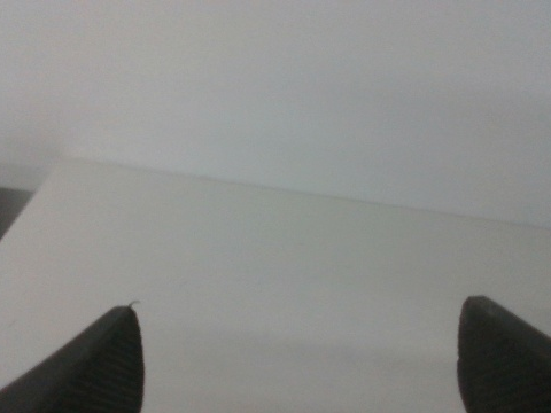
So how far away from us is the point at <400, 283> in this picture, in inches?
20.9 inches.
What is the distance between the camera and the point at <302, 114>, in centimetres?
62.3 centimetres.
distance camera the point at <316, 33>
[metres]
0.572 metres.
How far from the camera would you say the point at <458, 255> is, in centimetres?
59.4 centimetres.
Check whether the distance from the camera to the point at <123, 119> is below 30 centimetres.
No.
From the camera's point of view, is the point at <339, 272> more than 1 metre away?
No.
